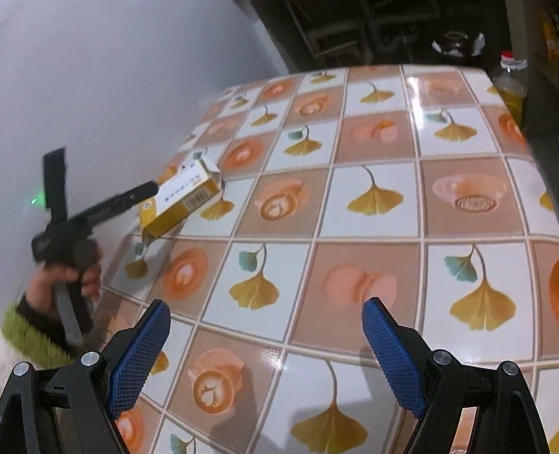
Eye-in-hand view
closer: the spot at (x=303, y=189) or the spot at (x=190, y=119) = the spot at (x=303, y=189)
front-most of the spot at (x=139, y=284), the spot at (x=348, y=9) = the spot at (x=139, y=284)
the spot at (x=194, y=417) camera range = 0.178 m
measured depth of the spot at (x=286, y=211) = 0.279 m
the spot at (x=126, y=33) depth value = 0.400 m
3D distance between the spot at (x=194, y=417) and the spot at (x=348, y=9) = 1.527 m
